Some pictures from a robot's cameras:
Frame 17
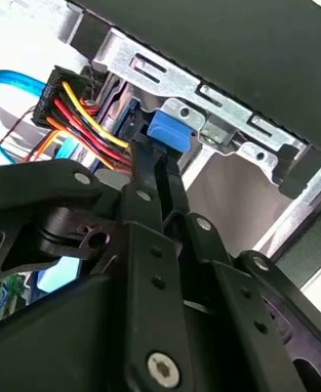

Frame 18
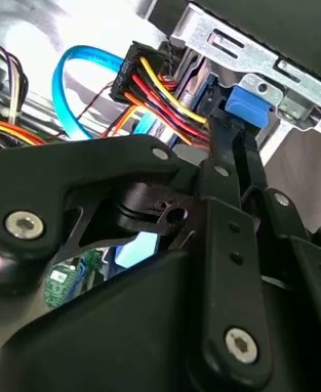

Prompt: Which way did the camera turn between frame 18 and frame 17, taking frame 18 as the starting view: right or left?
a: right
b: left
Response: a

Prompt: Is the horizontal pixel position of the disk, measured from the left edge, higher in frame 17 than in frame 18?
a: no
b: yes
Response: a

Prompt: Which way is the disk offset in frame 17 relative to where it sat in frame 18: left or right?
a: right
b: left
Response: b

